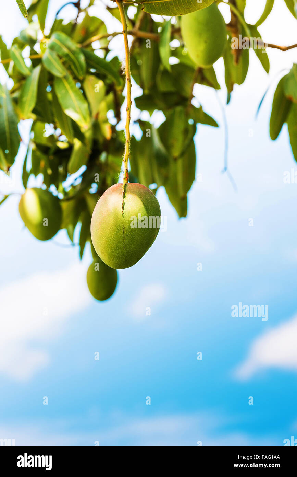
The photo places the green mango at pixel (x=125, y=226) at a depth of 0.77 m.
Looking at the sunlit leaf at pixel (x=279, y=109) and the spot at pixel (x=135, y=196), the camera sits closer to the spot at pixel (x=135, y=196).
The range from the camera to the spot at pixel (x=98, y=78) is 1.35 m.
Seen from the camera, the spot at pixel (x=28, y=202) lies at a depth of 1.41 m.
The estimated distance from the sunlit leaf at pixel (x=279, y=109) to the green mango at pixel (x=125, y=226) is 0.66 m.
